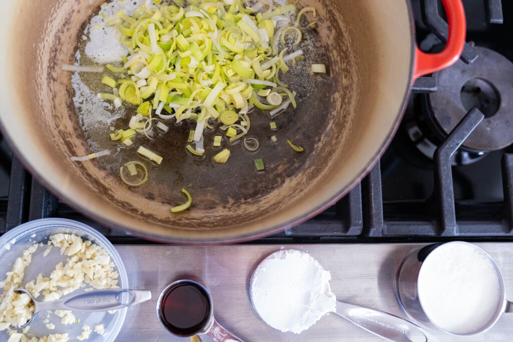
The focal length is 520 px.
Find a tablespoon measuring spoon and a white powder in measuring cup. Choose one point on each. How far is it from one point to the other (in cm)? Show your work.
Tablespoon measuring spoon: pixel (89, 301), depth ≈ 41.2 cm
White powder in measuring cup: pixel (291, 291), depth ≈ 44.1 cm
Offset across the image ≈ 16.2 cm
Depth offset = 44.1 - 41.2 = 2.9 cm
Straight-line distance = √(offset across the image² + depth offset²) = √(16.2² + 2.9²) = 16.5 cm
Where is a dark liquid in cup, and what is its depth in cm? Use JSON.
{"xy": [185, 309], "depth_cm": 43.6}
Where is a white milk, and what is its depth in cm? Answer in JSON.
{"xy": [458, 287], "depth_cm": 43.8}
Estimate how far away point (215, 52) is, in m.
0.462
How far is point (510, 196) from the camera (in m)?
0.460
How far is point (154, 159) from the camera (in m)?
0.459
